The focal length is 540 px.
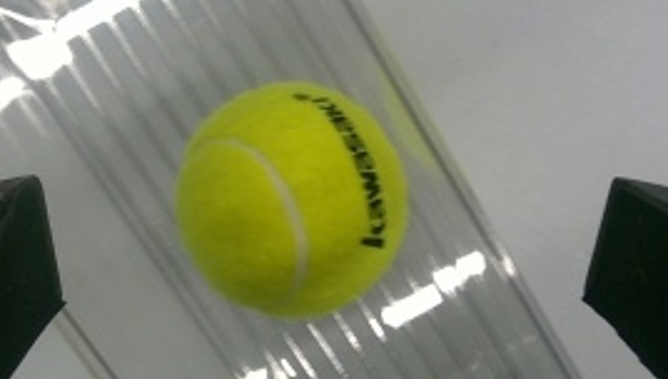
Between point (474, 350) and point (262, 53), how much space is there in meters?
0.135

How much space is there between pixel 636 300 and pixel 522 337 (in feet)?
0.429

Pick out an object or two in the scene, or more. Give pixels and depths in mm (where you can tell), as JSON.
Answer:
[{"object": "clear plastic tray", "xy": [108, 68]}, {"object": "yellow tennis ball", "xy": [292, 198], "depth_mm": 128}]

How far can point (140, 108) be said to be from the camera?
0.188 meters

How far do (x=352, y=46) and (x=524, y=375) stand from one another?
140mm

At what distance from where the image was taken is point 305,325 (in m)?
0.201

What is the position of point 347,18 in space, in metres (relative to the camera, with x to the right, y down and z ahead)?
(0.004, -0.058, 0.191)

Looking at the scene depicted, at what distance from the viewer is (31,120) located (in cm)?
18.5

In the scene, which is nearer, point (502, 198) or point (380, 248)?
point (380, 248)

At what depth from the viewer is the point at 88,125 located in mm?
187

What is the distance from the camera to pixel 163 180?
191 mm

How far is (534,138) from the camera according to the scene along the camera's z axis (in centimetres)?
20.0

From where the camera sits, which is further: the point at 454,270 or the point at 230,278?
the point at 454,270

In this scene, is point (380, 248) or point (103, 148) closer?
point (380, 248)

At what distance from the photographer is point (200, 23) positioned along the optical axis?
187mm

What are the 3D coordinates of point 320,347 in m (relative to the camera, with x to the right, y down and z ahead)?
(-0.005, 0.060, 0.201)

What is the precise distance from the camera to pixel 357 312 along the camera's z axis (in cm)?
20.2

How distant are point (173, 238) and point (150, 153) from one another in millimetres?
32
